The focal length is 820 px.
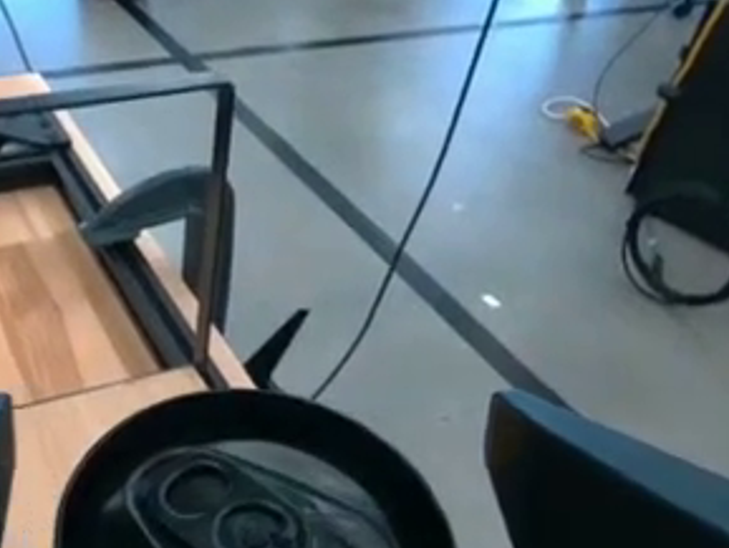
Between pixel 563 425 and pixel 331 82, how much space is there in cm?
289.4

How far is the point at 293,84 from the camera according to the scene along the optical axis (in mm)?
2841

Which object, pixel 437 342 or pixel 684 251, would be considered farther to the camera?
pixel 684 251

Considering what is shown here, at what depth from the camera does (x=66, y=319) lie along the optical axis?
1.404ft

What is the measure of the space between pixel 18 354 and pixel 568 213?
2140 millimetres

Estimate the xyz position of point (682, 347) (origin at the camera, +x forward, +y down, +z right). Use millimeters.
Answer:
(1991, 163, 680)

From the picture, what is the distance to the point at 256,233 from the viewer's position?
2056 mm

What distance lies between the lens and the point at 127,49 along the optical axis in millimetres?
2897

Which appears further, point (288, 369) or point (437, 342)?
point (437, 342)

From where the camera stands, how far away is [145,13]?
320.1cm

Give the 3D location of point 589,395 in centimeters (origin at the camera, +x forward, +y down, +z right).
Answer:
(179.3, 24.7, 43.9)

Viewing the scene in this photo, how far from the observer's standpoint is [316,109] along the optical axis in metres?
2.717

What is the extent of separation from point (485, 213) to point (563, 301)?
1.259ft

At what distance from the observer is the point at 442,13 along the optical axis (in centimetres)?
363.6

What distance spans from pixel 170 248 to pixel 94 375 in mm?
118

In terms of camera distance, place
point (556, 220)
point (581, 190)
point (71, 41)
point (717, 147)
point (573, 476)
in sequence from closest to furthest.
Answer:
point (573, 476) → point (717, 147) → point (556, 220) → point (581, 190) → point (71, 41)

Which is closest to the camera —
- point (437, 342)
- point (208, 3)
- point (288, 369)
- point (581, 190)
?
point (288, 369)

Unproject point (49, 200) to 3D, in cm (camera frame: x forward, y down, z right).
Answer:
(51.4, -4.9, -20.9)

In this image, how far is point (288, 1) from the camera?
3.531m

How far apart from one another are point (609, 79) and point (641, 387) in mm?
1750

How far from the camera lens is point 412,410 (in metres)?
1.650

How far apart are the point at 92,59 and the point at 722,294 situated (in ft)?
6.744

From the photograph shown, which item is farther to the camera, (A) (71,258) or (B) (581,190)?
(B) (581,190)
